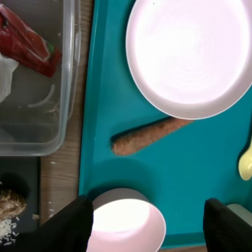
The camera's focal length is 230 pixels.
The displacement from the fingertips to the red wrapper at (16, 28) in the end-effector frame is 5 inches left, 2 inches up and 7 inches forward.
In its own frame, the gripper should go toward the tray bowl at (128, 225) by 1 inch left and 8 inches down.
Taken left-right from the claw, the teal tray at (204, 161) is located 3 inches right.
